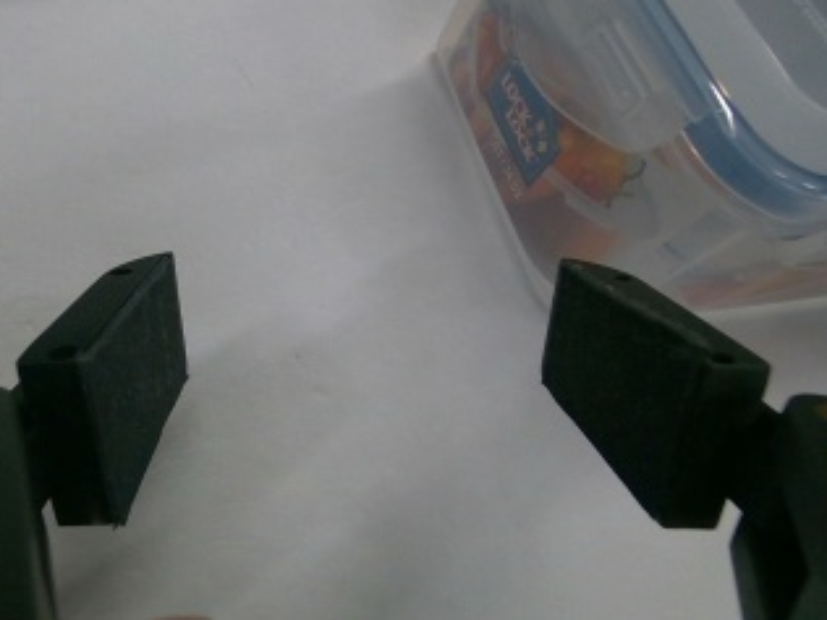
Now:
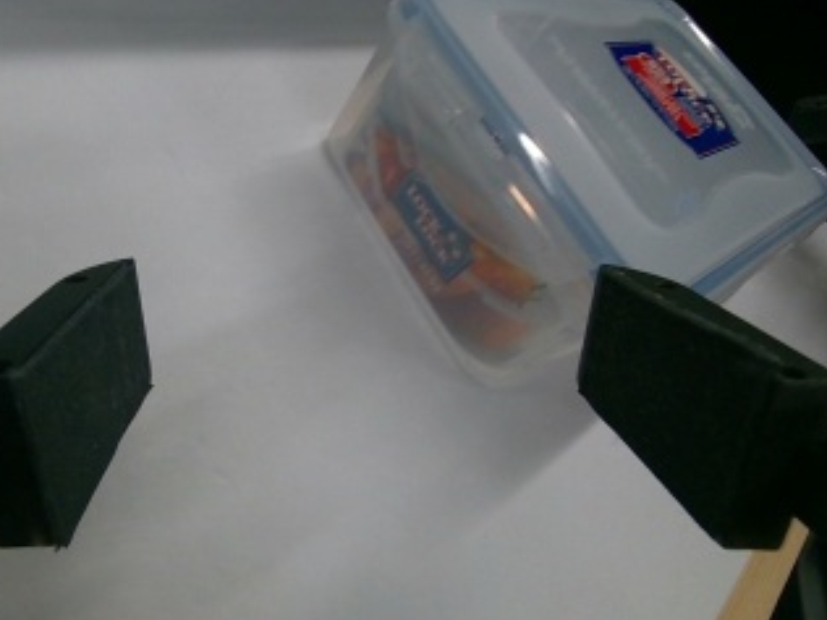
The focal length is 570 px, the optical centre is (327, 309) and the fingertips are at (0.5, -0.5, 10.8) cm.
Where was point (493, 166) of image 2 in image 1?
[588, 10]
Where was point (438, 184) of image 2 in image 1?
[532, 62]
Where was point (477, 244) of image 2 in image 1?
[566, 128]
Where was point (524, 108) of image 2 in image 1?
out of view
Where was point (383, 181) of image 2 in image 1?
[480, 76]
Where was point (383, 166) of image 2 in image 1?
[482, 57]
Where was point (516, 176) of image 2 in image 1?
[613, 16]
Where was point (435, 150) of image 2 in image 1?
[533, 17]
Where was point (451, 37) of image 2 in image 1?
out of view
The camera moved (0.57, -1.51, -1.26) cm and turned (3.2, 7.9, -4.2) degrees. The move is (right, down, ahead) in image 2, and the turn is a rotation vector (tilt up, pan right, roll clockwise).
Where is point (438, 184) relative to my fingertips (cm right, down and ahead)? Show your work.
Match in image 1: (532, 62)
Lens distortion: small
Corrected for the turn = (532, 62) rotated by (-3.2, -7.9, 4.2) degrees = (459, 120)
Shift in y = 120 − 184 = -64 px
Pixels from centre = 120 − 309 = -189 px
Depth = (focal length × move down − pixels from centre × move ahead) / shift = (570 × (-1.51) − (-189) × (-1.26)) / (-64) = (-860.7 − 238.14) / (-64) = -1098.84 / (-64) = 17.2 cm
Right of the camera = (x − centre x) × depth / focal length = (438 − 327) × 17.2 / 570 = 3.3 cm
Down from the camera = (y − centre y) × depth / focal length = (184 − 309) × 17.2 / 570 = -3.8 cm
From the fingertips = (right, down, depth) − fingertips = (3.3, -3.8, 17.2) − (0.5, -0.5, 10.8) = (2.8, -3.3, 6.4) cm
Between the fingers? no
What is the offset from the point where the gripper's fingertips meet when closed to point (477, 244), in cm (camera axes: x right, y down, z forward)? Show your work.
Match in image 1: (566, 128)
Lens distortion: small
Corrected for the turn = (566, 128) rotated by (-3.2, -7.9, 4.2) degrees = (486, 184)
Shift in y = 184 − 244 = -60 px
Pixels from centre = 184 − 309 = -125 px
Depth = (focal length × move down − pixels from centre × move ahead) / shift = (570 × (-1.51) − (-125) × (-1.26)) / (-60) = (-860.7 − 157.5) / (-60) = -1018.2 / (-60) = 17.0 cm
Right of the camera = (x − centre x) × depth / focal length = (477 − 327) × 17.0 / 570 = 4.5 cm
Down from the camera = (y − centre y) × depth / focal length = (244 − 309) × 17.0 / 570 = -1.9 cm
From the fingertips = (right, down, depth) − fingertips = (4.5, -1.9, 17.0) − (0.5, -0.5, 10.8) = (4.0, -1.4, 6.2) cm
Between the fingers? no
